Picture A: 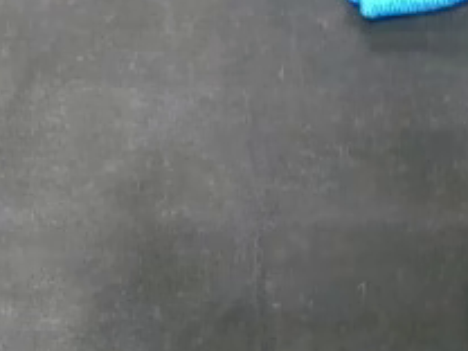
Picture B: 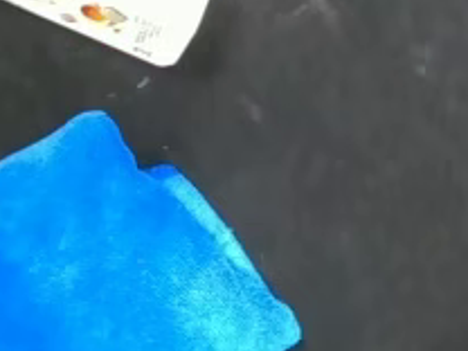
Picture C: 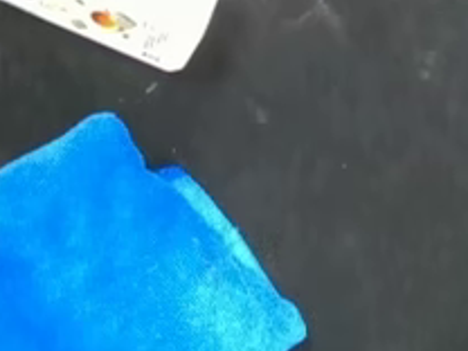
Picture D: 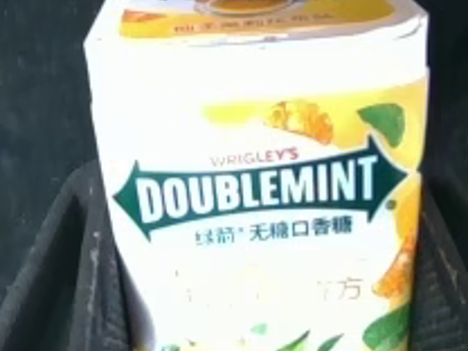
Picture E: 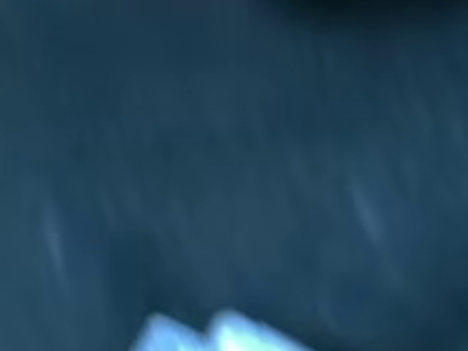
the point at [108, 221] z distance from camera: 205 mm
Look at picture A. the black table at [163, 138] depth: 217 mm
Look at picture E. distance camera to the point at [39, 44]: 198 mm
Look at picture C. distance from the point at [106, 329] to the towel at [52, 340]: 18 mm
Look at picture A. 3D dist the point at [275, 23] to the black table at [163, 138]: 53 mm
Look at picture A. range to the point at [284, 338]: 195 mm
